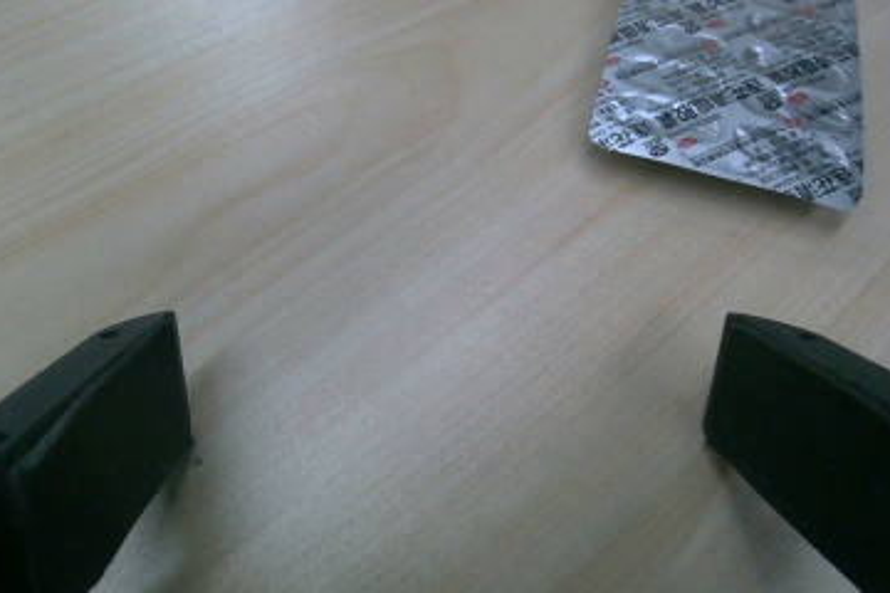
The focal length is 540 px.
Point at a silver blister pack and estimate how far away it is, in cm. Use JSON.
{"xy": [730, 102], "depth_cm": 12.1}
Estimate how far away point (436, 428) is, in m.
0.097
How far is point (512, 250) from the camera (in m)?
0.114
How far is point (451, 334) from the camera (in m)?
0.105
